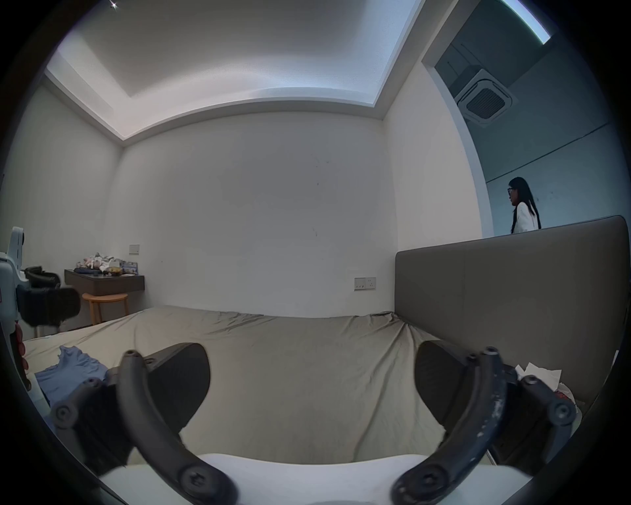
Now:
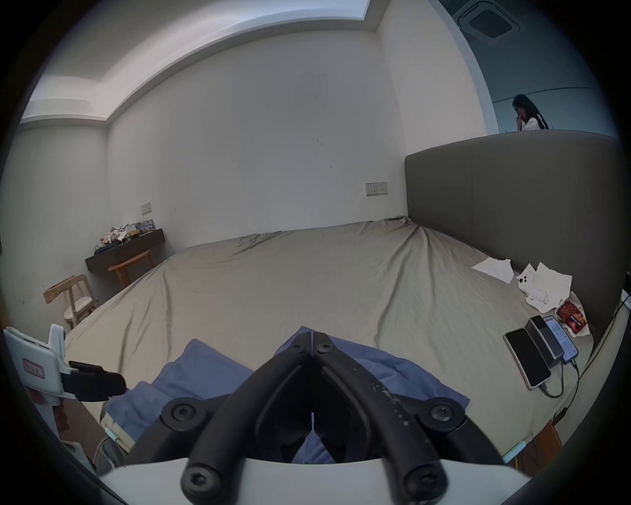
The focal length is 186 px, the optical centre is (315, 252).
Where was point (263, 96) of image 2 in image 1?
[268, 173]
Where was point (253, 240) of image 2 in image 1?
[233, 321]
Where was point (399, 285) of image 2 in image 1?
[380, 403]
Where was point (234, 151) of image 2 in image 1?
[230, 223]
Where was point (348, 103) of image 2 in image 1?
[347, 194]
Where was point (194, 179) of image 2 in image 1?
[186, 239]
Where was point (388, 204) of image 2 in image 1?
[375, 299]
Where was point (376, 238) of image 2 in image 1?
[360, 340]
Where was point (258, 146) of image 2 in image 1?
[254, 223]
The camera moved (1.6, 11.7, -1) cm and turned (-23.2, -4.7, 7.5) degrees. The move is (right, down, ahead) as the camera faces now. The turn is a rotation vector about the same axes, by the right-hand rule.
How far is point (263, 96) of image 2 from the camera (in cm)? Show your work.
In image 1: (268, 173)
Lens distortion: too large to triangulate
Estimated depth: about 109.4 cm
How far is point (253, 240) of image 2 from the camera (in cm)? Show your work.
In image 1: (233, 321)
Lens distortion: too large to triangulate
Estimated depth: about 128.2 cm
